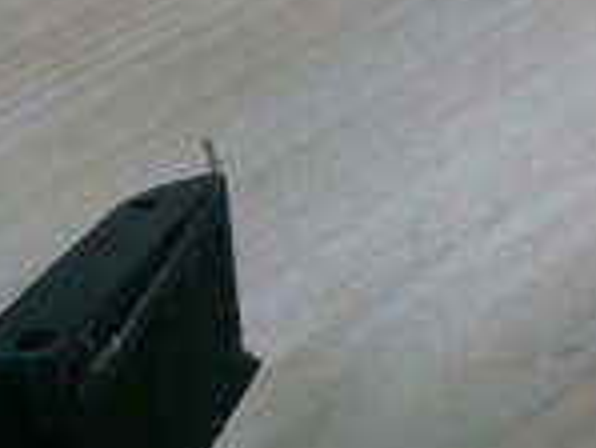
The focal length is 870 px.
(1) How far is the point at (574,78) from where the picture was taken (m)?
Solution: About 0.140 meters
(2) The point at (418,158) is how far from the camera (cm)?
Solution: About 13.8 centimeters
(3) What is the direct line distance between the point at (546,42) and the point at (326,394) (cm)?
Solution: About 6.9 centimeters
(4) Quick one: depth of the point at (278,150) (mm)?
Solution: About 142 millimeters
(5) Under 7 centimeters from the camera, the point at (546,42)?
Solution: Nope
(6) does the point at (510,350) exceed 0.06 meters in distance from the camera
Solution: Yep
